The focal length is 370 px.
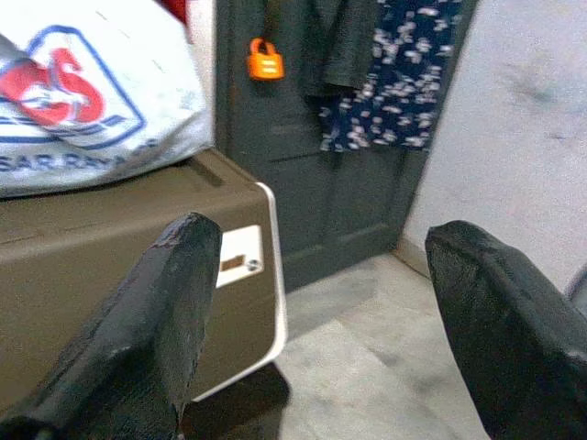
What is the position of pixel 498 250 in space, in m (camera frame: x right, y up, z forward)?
(0.042, -0.007, 0.075)

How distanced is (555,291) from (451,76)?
1.274 metres

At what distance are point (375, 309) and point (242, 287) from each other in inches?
35.47

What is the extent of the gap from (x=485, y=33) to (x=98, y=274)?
1214 millimetres

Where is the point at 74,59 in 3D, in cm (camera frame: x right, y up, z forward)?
(-19.5, 14.1, 32.7)

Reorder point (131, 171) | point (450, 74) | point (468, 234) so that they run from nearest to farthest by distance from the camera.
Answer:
point (468, 234)
point (131, 171)
point (450, 74)

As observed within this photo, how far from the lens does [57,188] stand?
36.0 centimetres

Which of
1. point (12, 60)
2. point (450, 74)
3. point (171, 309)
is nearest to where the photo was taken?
point (171, 309)

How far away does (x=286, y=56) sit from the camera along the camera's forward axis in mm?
817

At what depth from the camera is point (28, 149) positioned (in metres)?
0.329

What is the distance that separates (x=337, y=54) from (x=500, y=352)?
780 mm

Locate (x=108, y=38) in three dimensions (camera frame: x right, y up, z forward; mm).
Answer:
(-179, 174, 356)

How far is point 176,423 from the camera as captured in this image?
73 mm

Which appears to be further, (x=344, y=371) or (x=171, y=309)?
(x=344, y=371)

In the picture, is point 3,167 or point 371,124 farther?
point 371,124

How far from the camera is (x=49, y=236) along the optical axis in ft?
0.924

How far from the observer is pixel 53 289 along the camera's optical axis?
0.281m

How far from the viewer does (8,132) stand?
317 millimetres

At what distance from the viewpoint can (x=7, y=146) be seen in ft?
1.049

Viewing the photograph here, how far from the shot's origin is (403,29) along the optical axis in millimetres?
899

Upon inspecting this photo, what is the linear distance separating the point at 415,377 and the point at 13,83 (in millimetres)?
1042

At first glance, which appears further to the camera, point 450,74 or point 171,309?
point 450,74

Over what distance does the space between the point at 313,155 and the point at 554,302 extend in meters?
0.950
